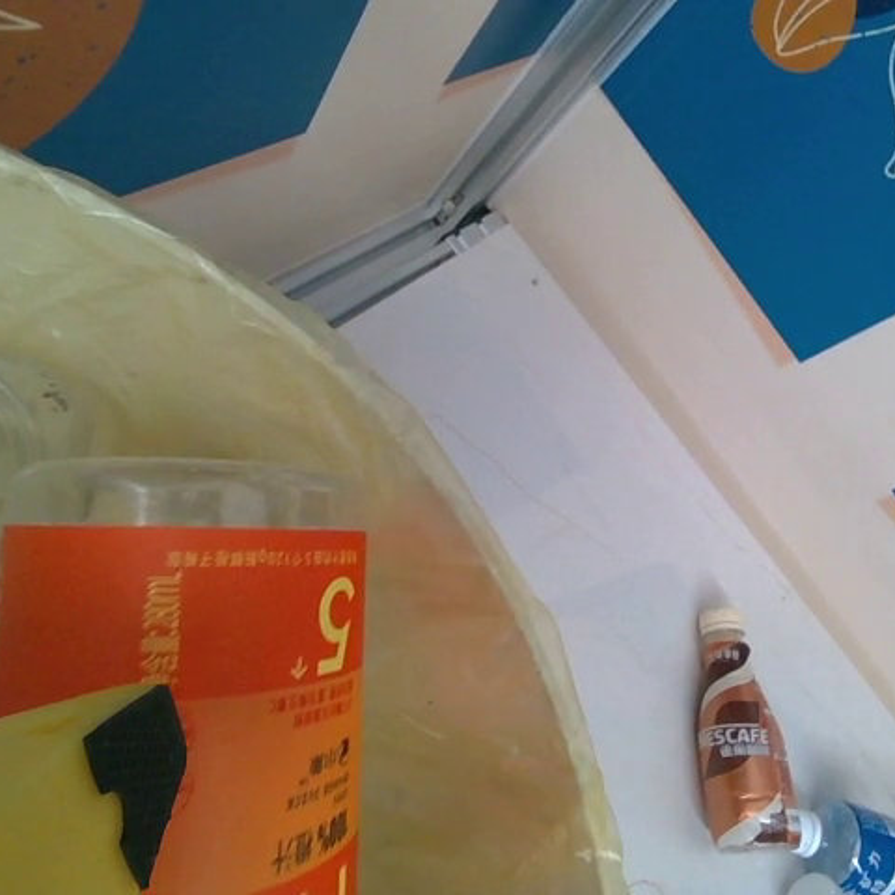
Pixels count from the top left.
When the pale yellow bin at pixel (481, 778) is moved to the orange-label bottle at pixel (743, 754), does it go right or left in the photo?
right
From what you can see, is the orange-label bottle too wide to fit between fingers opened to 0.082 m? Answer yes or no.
no
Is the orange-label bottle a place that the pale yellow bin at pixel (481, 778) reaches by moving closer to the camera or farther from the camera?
farther
